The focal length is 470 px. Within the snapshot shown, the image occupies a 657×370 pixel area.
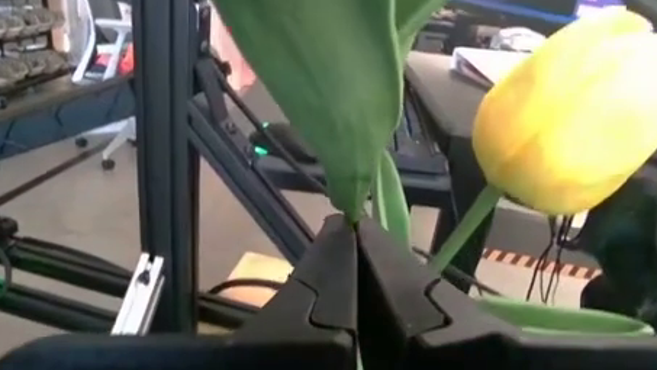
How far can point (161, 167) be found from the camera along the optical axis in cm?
31.7

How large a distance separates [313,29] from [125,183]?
8.400 ft

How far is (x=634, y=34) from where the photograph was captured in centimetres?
9.7

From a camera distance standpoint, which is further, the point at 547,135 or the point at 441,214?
the point at 441,214

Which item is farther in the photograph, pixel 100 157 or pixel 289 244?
pixel 100 157

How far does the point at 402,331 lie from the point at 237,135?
259 millimetres

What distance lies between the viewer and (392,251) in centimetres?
8.5

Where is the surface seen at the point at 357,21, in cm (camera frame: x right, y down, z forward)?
(0.6, -3.4, 9.5)

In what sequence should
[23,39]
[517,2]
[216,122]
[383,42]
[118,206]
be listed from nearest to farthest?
1. [383,42]
2. [216,122]
3. [517,2]
4. [118,206]
5. [23,39]

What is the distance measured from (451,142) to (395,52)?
0.576 meters

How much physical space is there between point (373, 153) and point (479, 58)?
3.083 feet

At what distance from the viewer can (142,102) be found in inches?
11.72

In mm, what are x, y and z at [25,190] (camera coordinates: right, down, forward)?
(-1521, 30, 2258)

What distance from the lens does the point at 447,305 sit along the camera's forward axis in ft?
0.219

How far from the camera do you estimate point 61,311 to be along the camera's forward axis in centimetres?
42.0

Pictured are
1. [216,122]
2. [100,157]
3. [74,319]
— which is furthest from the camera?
[100,157]

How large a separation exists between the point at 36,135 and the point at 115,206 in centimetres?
195.6

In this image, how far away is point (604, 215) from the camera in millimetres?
217

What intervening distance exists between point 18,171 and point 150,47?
2662mm

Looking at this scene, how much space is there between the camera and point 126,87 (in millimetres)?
382

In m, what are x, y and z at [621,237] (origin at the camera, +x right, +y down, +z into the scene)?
(0.130, 0.023, 0.213)

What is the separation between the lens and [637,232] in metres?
0.206
